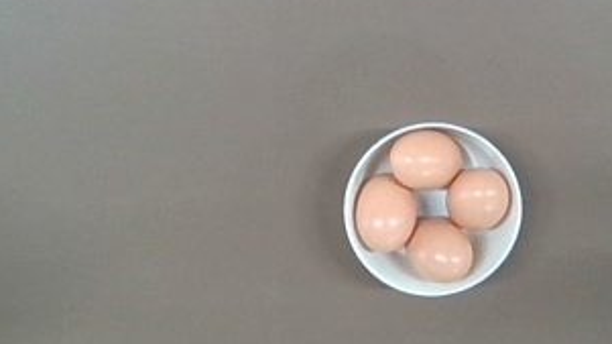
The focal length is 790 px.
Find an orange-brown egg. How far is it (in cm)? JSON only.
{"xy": [385, 206], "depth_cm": 53.7}
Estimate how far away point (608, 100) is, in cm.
56.7
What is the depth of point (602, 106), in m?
0.568
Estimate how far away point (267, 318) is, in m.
0.591
